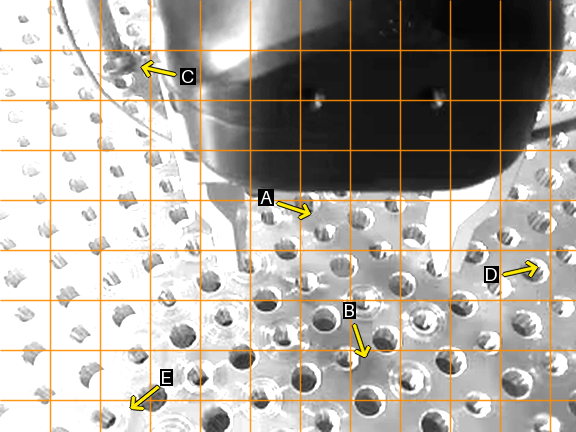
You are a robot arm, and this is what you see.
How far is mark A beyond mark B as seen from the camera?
2.8 centimeters.

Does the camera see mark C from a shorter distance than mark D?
No.

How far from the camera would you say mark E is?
16.1 centimeters.

